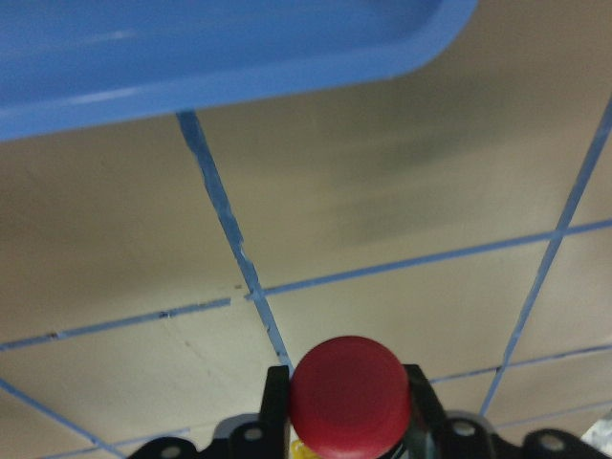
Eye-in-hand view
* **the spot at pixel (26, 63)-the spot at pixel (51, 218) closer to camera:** The spot at pixel (26, 63).
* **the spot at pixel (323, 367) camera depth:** 0.136 m.
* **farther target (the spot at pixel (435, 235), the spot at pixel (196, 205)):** The spot at pixel (435, 235).
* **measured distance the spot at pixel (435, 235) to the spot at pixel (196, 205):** 0.163 m.
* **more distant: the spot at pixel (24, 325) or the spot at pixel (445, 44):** The spot at pixel (24, 325).
